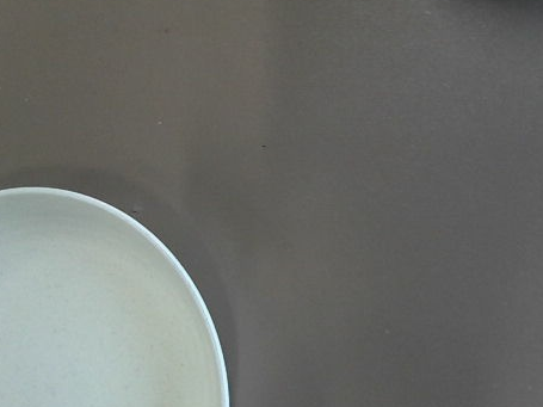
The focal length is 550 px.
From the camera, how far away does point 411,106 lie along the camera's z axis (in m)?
0.260

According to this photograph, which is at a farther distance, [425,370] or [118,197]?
[118,197]

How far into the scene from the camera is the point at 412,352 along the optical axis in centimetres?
25.6

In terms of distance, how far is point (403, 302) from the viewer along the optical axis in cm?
25.7

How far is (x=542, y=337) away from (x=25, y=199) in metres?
0.258

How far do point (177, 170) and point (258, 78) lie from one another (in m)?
0.063

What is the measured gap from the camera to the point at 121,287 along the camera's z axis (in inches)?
11.29

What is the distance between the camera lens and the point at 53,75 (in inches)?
11.90

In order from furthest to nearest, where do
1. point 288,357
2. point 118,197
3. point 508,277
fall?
point 118,197, point 288,357, point 508,277

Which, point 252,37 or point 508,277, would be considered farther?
point 252,37

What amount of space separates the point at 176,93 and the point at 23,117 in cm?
8.8

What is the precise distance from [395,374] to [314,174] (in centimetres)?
10.1

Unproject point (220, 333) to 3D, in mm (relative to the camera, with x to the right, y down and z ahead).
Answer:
(-25, 65, 277)

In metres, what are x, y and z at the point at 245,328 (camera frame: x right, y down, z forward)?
(-0.013, 0.062, 0.274)

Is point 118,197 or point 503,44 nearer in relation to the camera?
point 503,44

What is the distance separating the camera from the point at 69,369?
29.2cm

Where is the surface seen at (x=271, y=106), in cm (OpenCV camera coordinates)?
(0.0, -4.8, 27.5)

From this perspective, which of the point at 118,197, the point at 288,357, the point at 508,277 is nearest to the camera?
the point at 508,277

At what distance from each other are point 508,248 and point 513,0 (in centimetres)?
11.7

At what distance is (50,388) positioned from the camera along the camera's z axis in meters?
0.294

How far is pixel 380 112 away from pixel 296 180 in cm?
5.2

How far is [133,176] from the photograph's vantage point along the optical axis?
0.954 ft

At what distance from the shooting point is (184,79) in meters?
0.286
